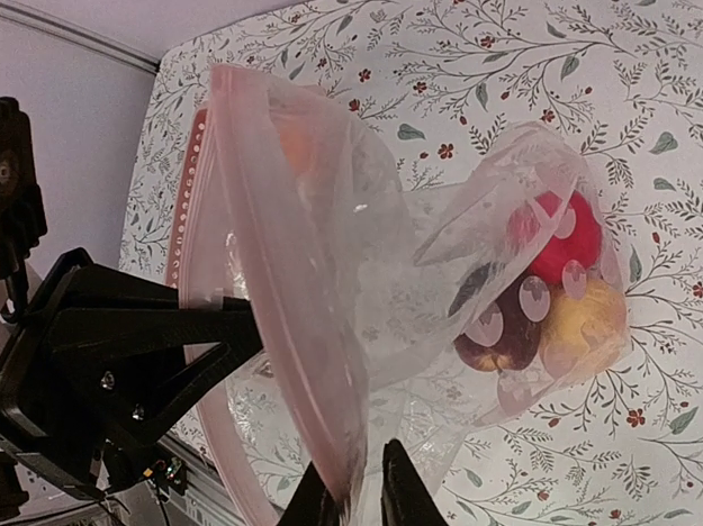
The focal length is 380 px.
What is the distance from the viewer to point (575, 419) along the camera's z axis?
28.8 centimetres

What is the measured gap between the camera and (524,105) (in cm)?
32.3

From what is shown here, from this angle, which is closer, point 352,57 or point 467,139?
point 467,139

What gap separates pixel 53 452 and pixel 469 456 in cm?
34.7

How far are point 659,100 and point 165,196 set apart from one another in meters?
0.691

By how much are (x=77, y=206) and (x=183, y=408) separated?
2.284 ft

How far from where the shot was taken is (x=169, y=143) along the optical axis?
60.0 centimetres

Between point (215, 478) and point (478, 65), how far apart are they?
2.174 feet

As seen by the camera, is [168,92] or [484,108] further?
[168,92]

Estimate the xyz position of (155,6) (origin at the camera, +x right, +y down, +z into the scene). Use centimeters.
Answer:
(-32.7, -42.7, 48.2)

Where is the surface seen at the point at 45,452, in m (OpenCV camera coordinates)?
(-0.111, 0.069, 0.097)

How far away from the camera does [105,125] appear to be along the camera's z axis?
0.638 m

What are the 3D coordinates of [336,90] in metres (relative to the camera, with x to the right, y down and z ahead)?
(-0.018, -0.207, 0.429)

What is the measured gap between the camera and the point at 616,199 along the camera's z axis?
0.280 meters

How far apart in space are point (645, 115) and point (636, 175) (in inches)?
2.43

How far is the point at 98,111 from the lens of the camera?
0.617 meters

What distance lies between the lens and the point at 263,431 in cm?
46.3

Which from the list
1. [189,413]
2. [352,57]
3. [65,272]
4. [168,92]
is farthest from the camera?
[168,92]

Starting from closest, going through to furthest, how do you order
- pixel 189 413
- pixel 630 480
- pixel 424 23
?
pixel 630 480, pixel 424 23, pixel 189 413

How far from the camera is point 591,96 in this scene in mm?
289

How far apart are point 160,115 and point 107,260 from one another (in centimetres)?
31.8

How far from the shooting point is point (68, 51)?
1.718 ft

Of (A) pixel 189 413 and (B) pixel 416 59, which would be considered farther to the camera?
(A) pixel 189 413
